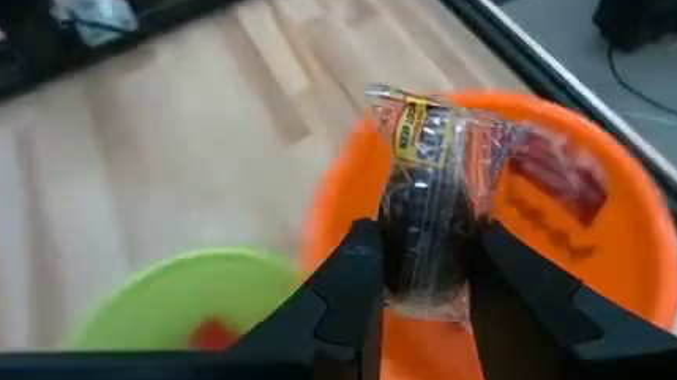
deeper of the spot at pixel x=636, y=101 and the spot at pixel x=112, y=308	The spot at pixel x=636, y=101.
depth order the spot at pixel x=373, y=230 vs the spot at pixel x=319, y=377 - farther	The spot at pixel x=373, y=230.
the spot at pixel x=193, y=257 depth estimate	27.2 centimetres.
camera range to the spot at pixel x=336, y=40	50.1 centimetres.
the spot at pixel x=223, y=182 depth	43.3 centimetres.
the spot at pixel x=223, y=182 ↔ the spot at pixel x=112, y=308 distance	17.7 centimetres.
